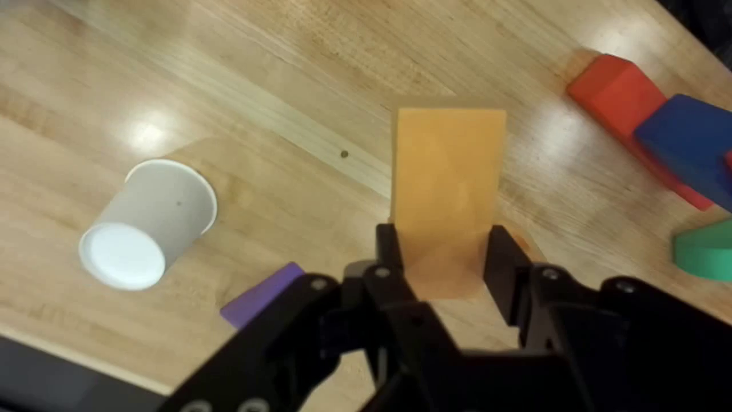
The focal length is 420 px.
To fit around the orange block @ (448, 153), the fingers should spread 3.5 cm.
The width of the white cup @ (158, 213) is 6.1 cm.
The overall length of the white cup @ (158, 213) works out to 10.6 cm.
